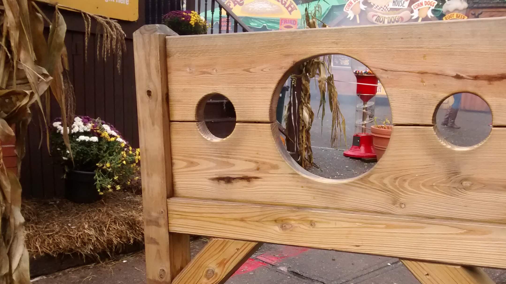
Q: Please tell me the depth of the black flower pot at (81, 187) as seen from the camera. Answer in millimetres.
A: 3285
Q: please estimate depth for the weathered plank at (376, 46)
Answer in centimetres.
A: 178.2
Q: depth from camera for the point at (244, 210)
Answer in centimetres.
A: 191.5
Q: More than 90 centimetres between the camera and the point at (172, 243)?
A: yes
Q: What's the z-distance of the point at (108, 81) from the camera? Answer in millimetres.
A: 3905
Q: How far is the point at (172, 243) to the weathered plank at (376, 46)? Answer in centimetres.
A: 88.8
